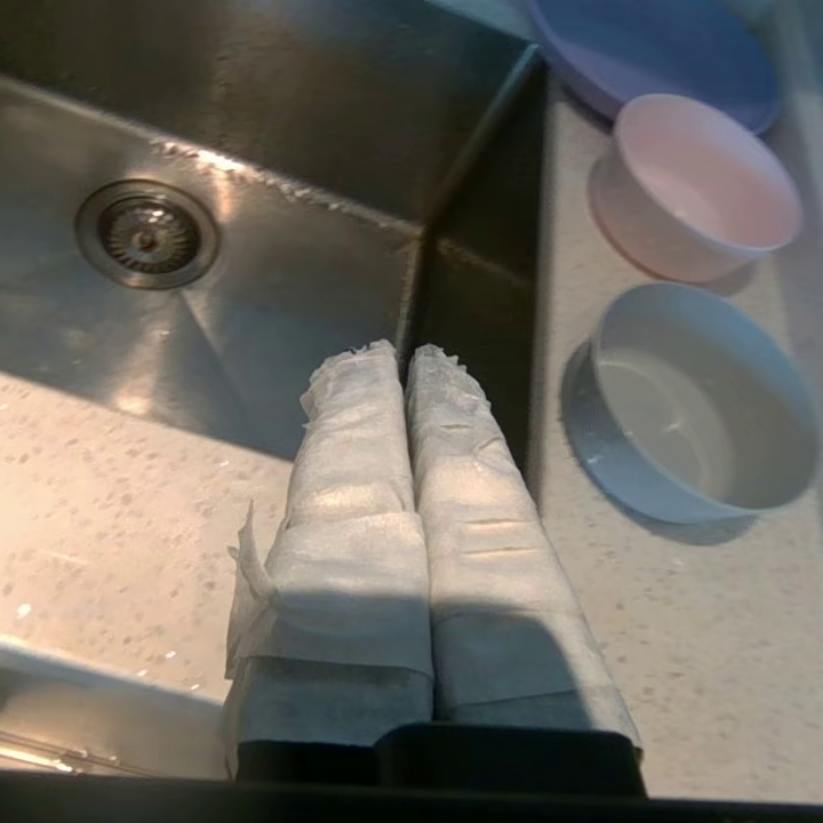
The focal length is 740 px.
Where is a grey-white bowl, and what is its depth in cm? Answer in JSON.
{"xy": [695, 401], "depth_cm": 39.2}
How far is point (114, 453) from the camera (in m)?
0.291
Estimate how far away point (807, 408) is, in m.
0.354
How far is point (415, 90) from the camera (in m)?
0.615
